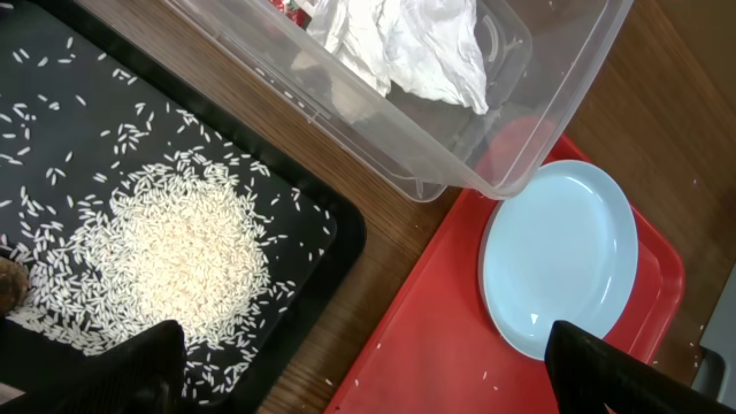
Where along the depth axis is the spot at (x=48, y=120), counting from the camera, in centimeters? Close to 22.4 centimeters.
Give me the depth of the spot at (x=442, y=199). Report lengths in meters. 0.321 meters, roughly.
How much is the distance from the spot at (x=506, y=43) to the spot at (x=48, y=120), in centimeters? The distance is about 34.2 centimeters.
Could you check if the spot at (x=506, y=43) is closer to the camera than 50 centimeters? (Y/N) Y
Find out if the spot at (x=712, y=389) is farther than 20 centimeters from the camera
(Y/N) Y
